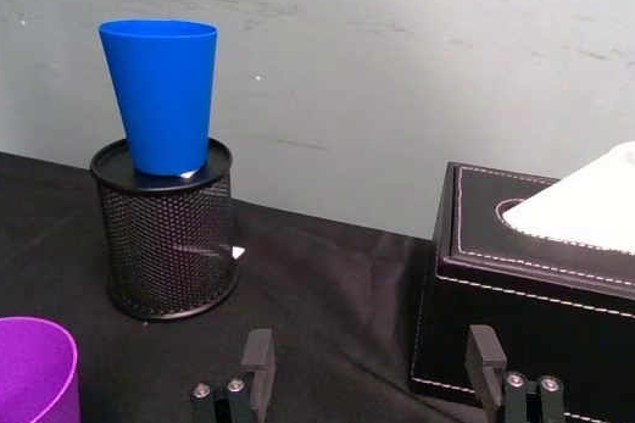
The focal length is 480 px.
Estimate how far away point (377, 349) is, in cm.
30.1
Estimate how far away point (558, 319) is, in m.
0.23
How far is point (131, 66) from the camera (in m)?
0.25
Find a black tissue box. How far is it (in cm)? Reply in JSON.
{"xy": [580, 310], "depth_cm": 22.2}
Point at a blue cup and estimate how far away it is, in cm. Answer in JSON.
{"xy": [162, 94], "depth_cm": 25.6}
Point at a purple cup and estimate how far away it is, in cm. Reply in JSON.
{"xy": [1, 398], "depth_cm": 20.0}
